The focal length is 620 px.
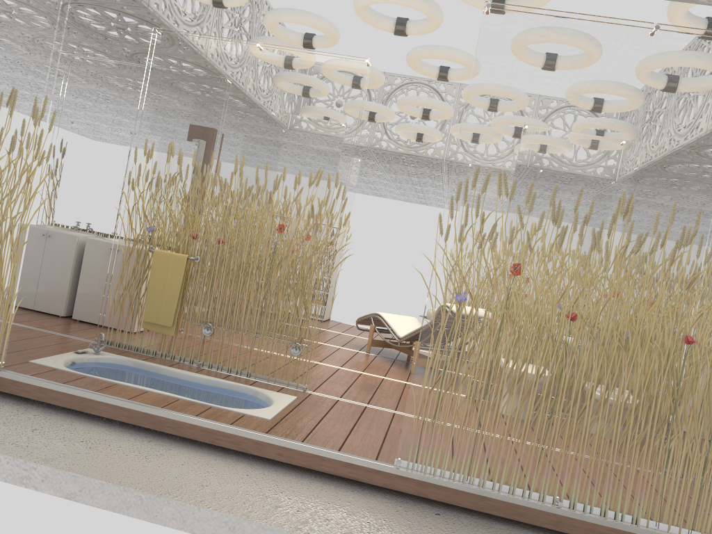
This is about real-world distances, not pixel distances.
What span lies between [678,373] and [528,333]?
782 millimetres

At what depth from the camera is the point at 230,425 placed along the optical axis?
11.9 feet

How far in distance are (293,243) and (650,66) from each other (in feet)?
8.86

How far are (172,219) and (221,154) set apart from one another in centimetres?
65

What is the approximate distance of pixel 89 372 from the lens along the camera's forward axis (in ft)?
14.2

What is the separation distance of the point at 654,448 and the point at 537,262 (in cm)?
113

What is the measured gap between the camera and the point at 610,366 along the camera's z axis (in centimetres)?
324

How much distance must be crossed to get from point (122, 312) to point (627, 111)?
3934 mm

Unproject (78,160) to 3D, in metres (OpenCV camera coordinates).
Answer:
(-2.88, -1.11, 6.40)

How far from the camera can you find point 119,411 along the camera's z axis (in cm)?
367

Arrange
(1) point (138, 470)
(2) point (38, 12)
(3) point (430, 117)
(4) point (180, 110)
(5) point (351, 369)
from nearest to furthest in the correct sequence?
(1) point (138, 470)
(2) point (38, 12)
(4) point (180, 110)
(5) point (351, 369)
(3) point (430, 117)

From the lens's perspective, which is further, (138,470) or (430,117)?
(430,117)

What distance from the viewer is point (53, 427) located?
3487 millimetres

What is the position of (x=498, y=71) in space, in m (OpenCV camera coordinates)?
(0.77, -1.06, 3.34)

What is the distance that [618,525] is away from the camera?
3244 millimetres

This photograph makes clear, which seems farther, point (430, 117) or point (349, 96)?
point (430, 117)

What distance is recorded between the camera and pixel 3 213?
378 centimetres

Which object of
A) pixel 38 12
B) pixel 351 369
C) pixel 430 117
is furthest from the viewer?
pixel 430 117

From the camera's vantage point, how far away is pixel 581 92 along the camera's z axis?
3271 millimetres

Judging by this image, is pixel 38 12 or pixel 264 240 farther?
pixel 264 240

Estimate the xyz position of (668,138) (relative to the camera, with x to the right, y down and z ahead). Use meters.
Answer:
(1.62, -0.67, 3.20)

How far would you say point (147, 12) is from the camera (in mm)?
5240

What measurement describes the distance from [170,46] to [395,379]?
3570 millimetres
